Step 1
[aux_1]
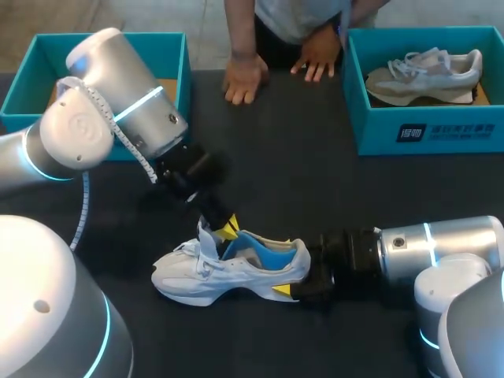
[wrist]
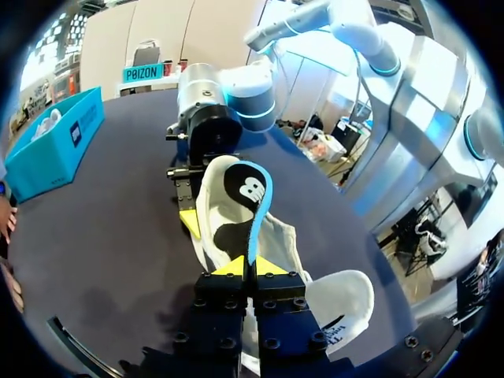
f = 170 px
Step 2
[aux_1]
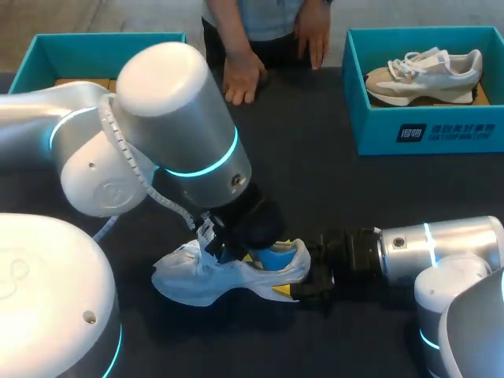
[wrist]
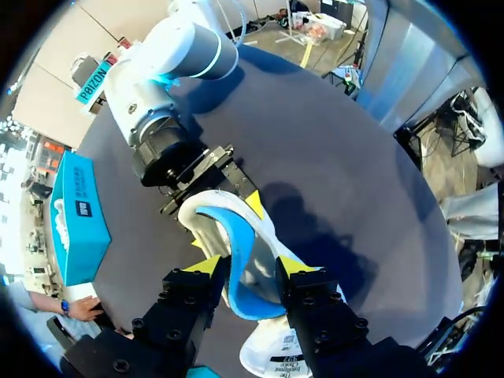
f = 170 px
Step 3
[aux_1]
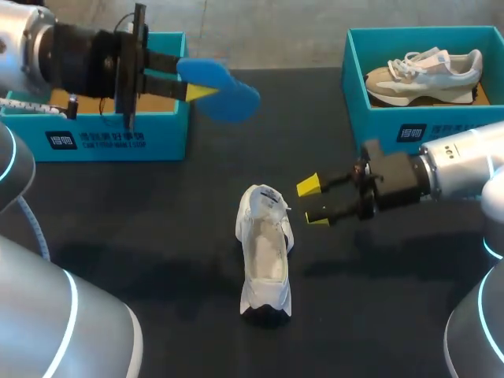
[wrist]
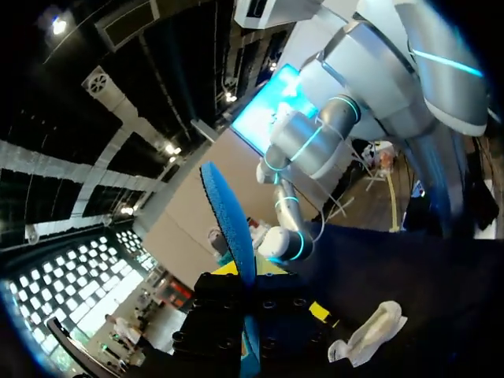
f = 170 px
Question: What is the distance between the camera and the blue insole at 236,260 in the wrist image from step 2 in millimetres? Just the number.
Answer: 110

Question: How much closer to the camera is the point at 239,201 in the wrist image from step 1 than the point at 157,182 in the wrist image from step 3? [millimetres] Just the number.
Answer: 6380

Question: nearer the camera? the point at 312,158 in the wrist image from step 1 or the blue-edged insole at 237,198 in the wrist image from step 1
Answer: blue-edged insole at 237,198 in the wrist image from step 1

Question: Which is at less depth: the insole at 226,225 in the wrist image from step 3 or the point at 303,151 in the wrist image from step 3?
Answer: insole at 226,225 in the wrist image from step 3

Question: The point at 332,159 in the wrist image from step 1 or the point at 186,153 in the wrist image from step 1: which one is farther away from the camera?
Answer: point at 332,159 in the wrist image from step 1

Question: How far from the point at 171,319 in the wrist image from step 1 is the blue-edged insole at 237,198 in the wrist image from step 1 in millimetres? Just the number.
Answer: 177

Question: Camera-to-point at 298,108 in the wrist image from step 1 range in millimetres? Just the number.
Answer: 2410

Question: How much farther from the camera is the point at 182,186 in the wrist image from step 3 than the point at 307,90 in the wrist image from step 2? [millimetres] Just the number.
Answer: 1993

